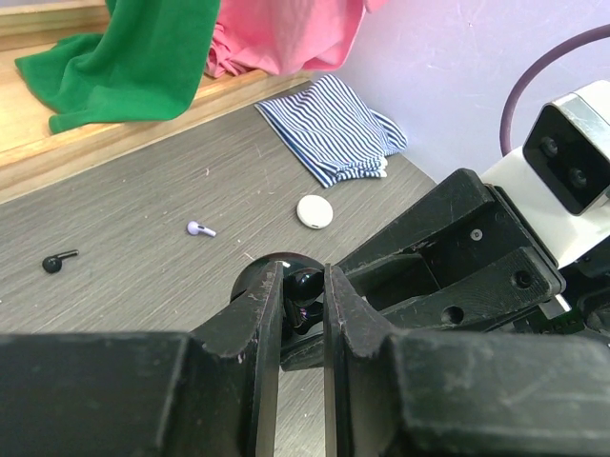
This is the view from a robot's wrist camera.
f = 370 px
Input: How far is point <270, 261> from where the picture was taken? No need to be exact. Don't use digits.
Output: Sixteen centimetres
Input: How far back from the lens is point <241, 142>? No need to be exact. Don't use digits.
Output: Fifty-five centimetres
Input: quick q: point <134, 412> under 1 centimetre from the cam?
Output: No
